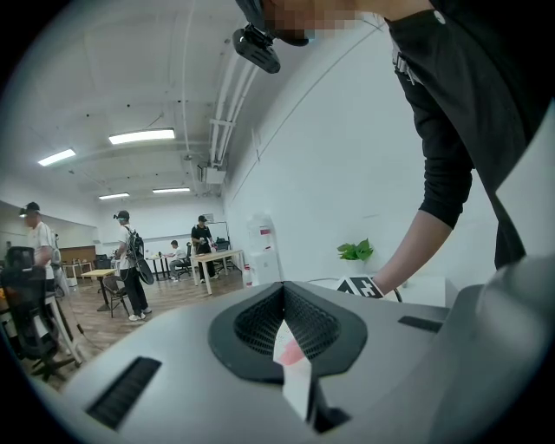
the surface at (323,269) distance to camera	3.2 ft
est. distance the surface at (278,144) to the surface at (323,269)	4.3 ft
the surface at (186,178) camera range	12.7 ft
